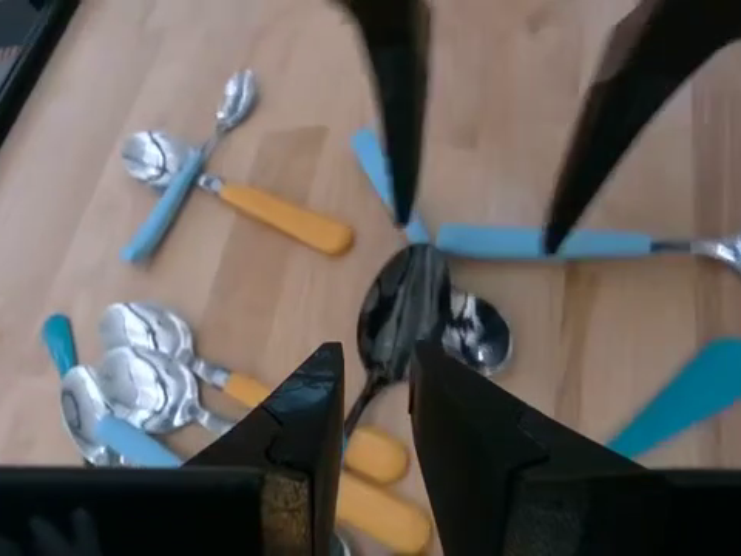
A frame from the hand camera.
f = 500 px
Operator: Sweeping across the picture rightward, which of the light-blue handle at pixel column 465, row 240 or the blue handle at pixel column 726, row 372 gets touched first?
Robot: the light-blue handle
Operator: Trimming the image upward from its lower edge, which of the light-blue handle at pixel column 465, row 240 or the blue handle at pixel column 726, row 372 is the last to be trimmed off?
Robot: the light-blue handle
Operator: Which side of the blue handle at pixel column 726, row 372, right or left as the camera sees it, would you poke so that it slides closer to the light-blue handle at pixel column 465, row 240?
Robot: right
